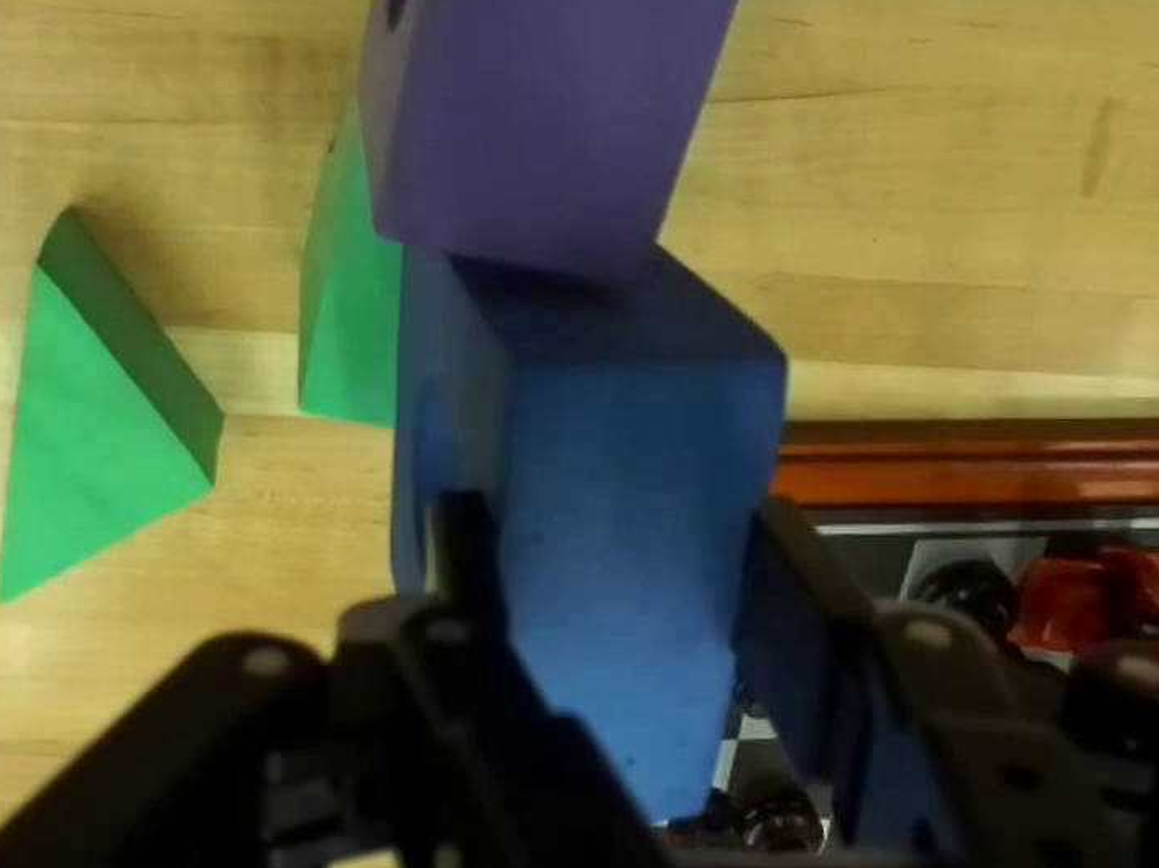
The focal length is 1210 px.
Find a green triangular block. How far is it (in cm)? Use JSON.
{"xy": [117, 420], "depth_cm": 29.6}
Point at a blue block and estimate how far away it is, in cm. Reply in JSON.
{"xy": [592, 398], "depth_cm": 14.6}
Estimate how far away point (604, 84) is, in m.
0.145
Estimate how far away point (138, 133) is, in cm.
29.9
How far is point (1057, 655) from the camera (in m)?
0.363
